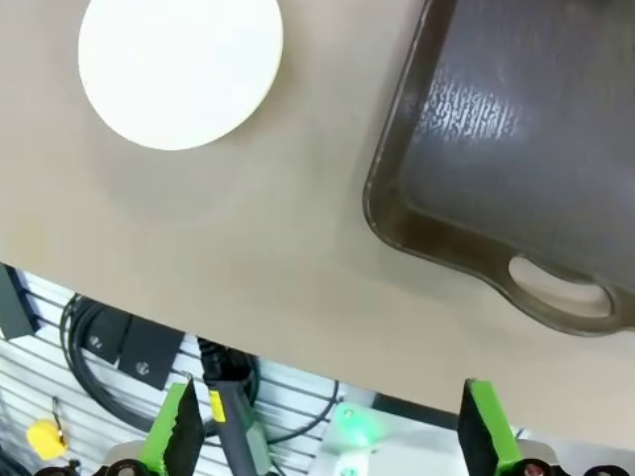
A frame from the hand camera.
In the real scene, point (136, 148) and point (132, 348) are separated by 28.8cm, point to point.
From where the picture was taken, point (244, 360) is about 49.0cm away.
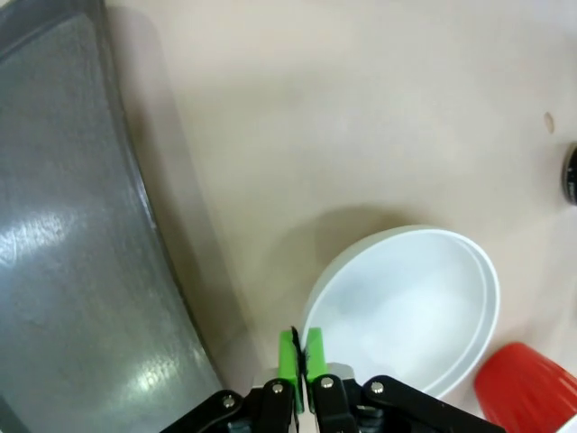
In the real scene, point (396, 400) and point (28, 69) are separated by 21.7cm, point to point.
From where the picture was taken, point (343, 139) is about 17.0cm away.
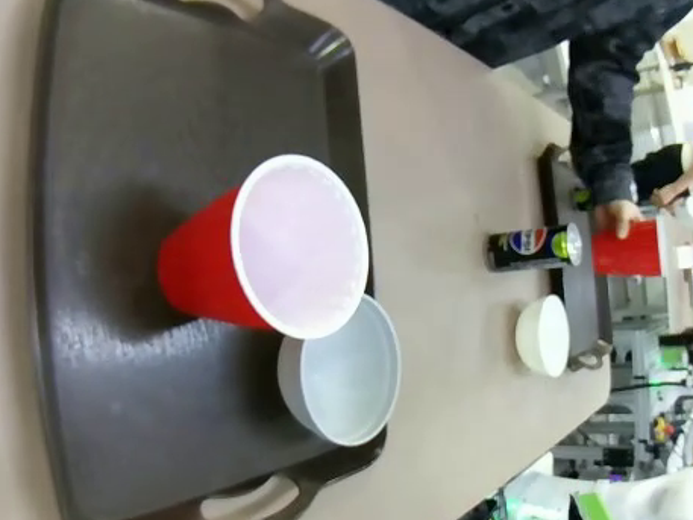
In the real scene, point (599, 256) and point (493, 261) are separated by 40.0cm, point to point.
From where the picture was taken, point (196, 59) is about 39.6cm away.
